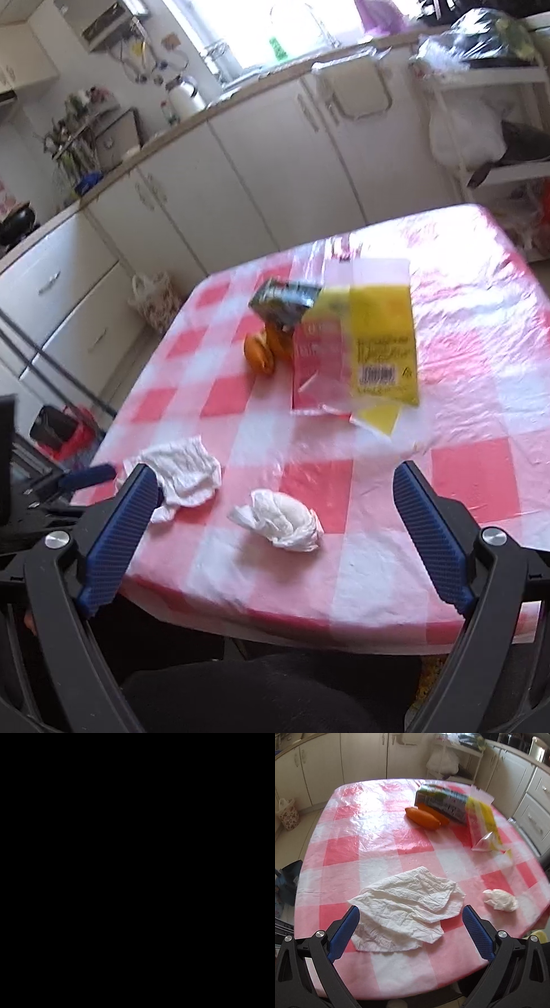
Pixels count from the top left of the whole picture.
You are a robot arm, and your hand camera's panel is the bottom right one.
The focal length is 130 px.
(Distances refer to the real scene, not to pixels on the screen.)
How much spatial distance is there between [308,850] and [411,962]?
0.219m

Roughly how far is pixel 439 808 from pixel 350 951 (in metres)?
0.266

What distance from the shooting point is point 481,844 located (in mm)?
187

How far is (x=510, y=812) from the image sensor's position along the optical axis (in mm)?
639

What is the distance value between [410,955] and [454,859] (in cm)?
14.2

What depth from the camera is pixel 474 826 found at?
7.61 inches

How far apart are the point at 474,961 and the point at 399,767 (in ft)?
3.923

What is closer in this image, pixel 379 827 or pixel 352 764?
pixel 379 827

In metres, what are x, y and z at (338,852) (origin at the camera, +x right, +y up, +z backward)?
(-0.110, 0.027, -0.169)

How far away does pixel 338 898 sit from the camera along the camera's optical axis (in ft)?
0.431

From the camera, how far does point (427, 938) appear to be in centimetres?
11.6

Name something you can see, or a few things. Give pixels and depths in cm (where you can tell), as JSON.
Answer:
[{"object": "large crumpled white paper towel", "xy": [409, 908], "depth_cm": 13.3}, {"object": "flowered bag", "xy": [287, 814]}, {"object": "dark carton", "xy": [441, 803], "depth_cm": 22.1}, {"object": "small balled white tissue", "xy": [501, 900], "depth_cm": 13.7}, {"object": "red-and-white checked table", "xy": [373, 832], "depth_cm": 19.9}, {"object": "yellow-and-pink plastic wrapper", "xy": [485, 826], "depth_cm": 20.4}]

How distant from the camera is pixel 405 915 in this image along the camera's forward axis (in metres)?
0.129

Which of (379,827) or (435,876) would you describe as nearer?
(435,876)

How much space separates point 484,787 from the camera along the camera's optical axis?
0.788 m

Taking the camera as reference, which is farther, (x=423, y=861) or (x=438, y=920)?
(x=423, y=861)

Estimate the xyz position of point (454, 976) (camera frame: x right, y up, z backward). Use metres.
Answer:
(0.044, -0.110, -0.097)

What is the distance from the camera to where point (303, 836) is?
73.3 cm
